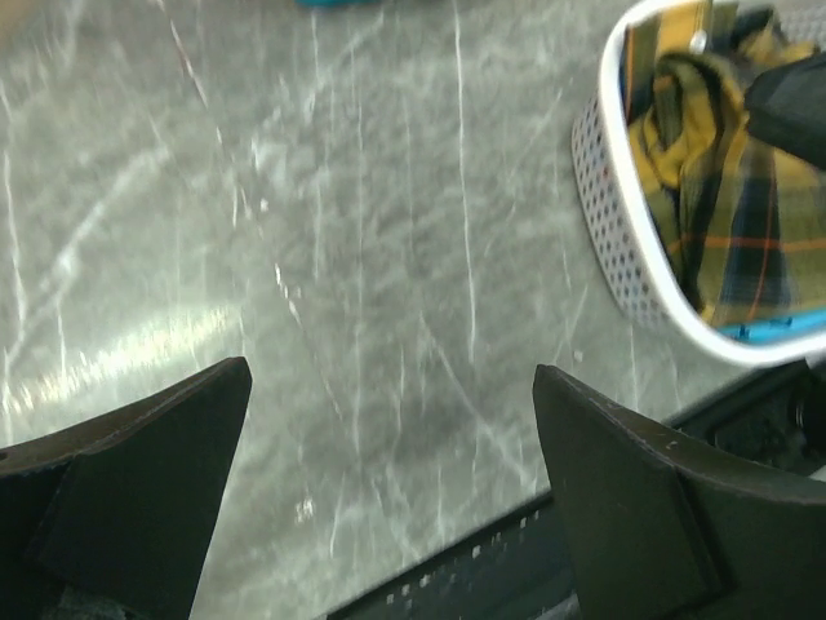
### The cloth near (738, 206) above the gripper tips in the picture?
yes

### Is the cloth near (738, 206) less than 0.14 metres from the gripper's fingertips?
no

